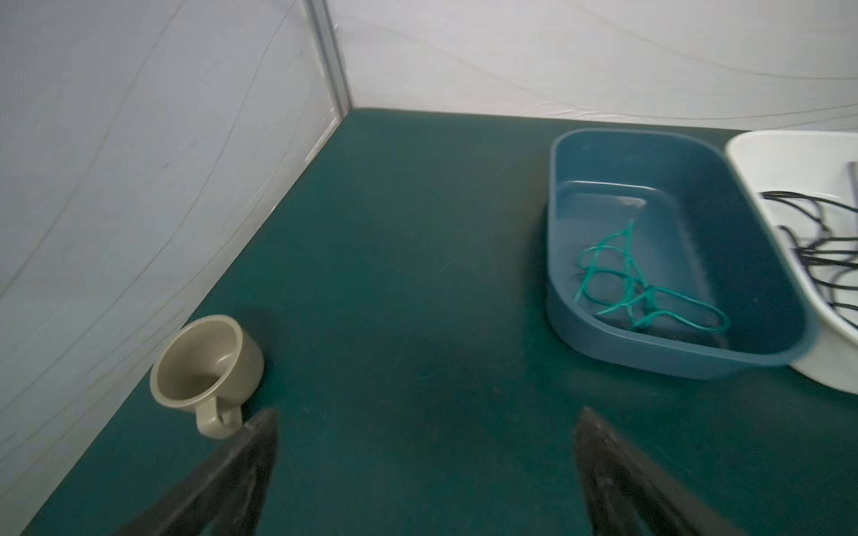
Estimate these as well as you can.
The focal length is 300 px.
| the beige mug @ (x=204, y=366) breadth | 7.4 cm |
